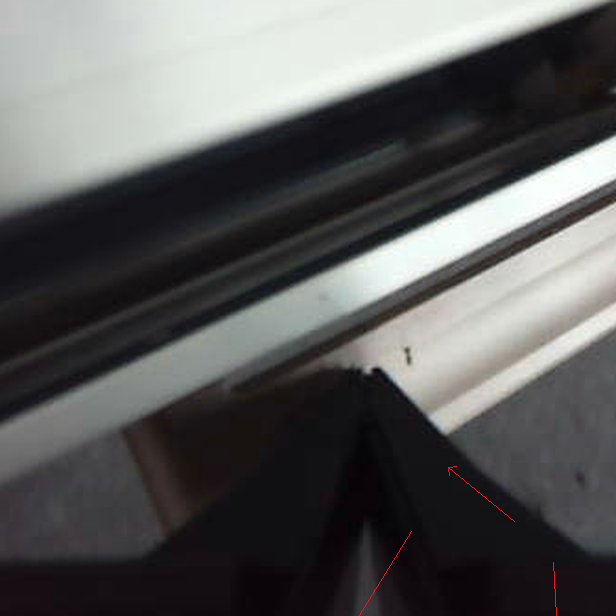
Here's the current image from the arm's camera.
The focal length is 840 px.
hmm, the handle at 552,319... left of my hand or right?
Right.

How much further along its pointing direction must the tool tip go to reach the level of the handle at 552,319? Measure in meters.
0.030 meters.

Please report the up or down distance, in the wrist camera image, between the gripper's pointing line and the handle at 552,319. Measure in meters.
0.003 meters up.

